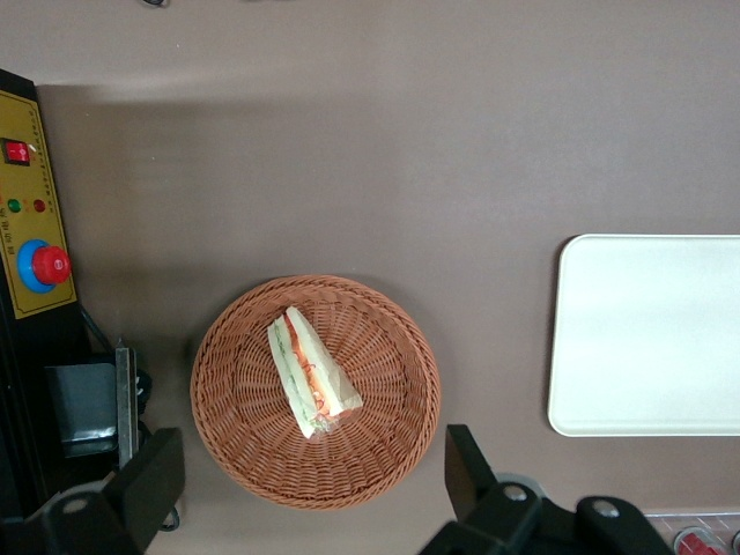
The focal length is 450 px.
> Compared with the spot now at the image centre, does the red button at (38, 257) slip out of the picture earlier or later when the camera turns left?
later
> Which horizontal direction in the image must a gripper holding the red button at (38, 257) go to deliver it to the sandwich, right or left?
right
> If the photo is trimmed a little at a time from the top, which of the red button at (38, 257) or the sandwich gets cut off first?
the red button
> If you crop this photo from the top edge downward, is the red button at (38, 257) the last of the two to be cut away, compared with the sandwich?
no
